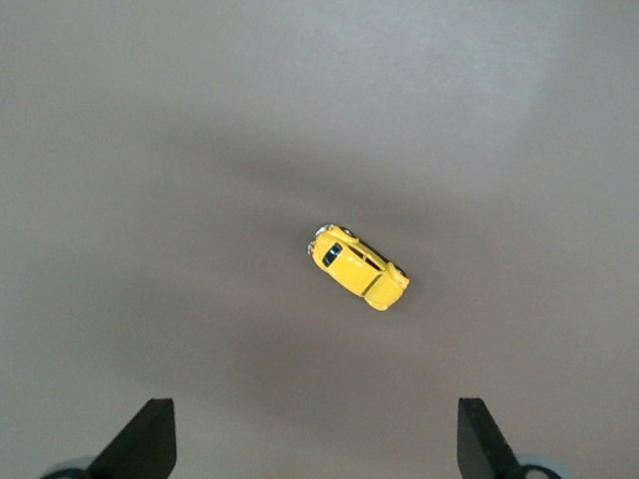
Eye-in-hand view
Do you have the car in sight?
yes
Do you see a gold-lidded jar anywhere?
no
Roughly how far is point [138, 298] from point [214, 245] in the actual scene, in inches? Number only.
4.3
